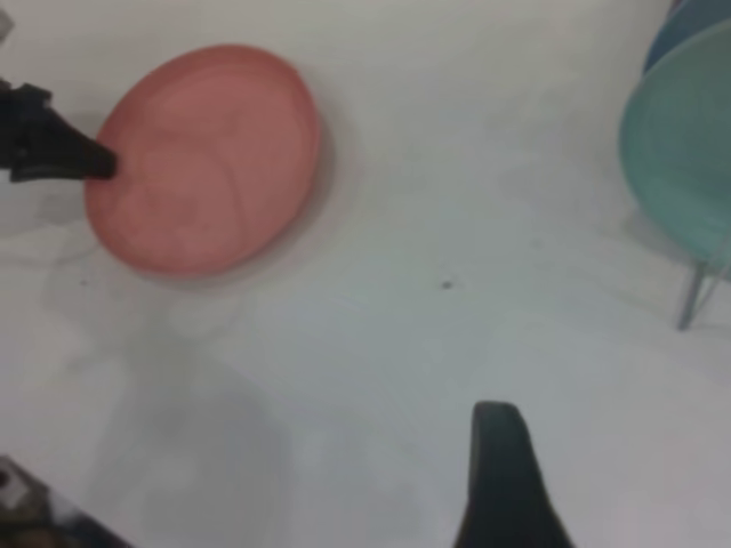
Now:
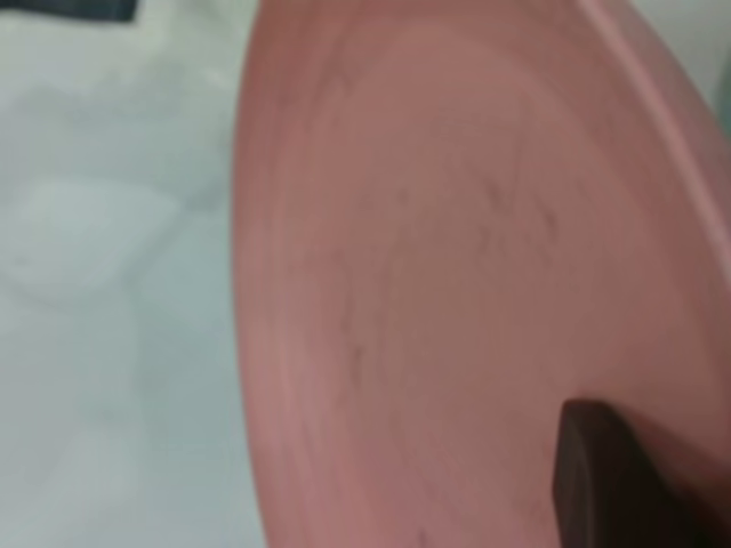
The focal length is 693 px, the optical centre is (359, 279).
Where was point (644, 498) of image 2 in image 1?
on the gripper
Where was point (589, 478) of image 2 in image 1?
on the gripper
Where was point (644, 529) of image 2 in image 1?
on the gripper
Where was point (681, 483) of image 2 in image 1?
on the gripper
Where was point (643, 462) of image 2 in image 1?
on the gripper
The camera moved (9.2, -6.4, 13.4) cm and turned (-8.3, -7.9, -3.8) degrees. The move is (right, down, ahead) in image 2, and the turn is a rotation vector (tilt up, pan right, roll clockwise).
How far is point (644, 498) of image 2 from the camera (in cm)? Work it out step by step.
Match in image 1: it moves with the camera, so can't triangulate
Estimated depth: about 9.2 cm
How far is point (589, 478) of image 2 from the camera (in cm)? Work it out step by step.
Match in image 1: it moves with the camera, so can't triangulate
Estimated depth: about 9.8 cm
